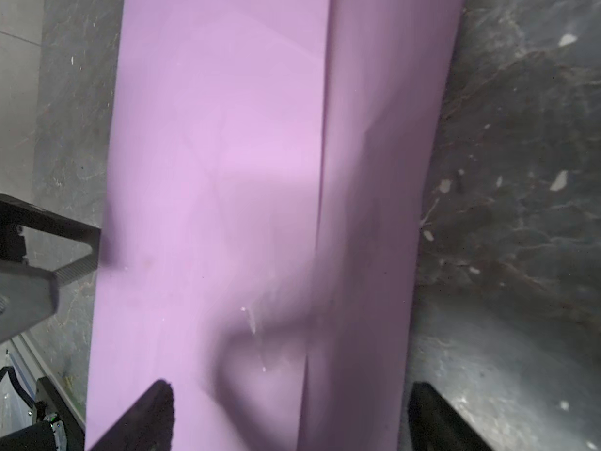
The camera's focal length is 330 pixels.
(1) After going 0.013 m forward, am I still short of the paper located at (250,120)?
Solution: Yes.
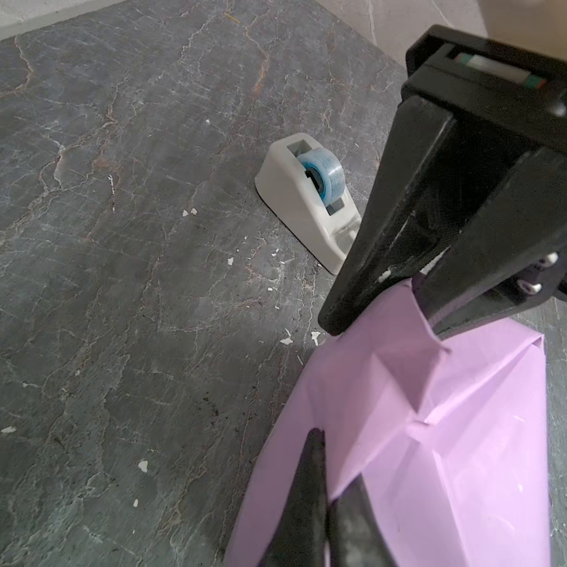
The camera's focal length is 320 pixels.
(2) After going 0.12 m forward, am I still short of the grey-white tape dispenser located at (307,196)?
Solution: Yes.
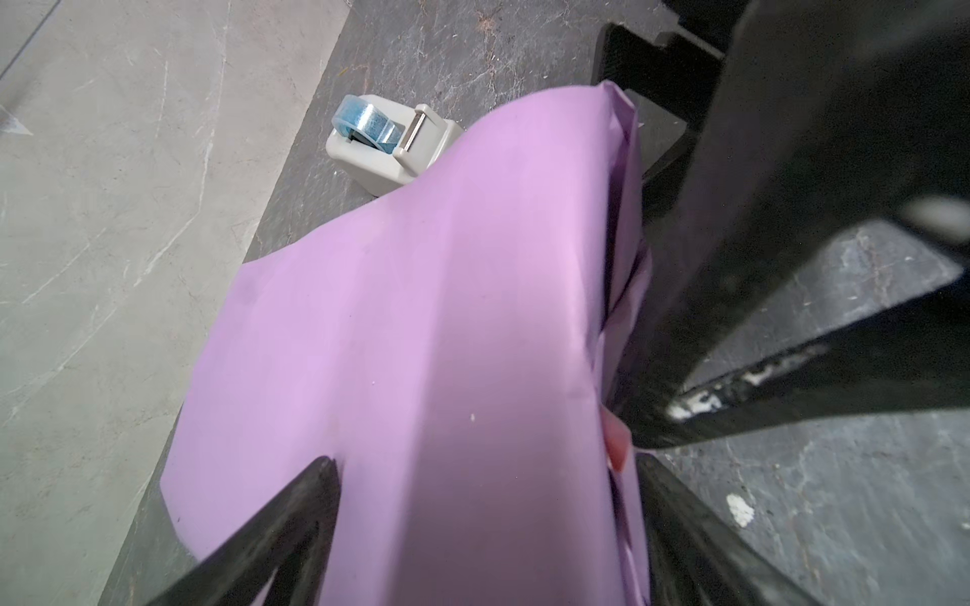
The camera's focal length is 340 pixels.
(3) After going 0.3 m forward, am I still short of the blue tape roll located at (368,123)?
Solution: No.
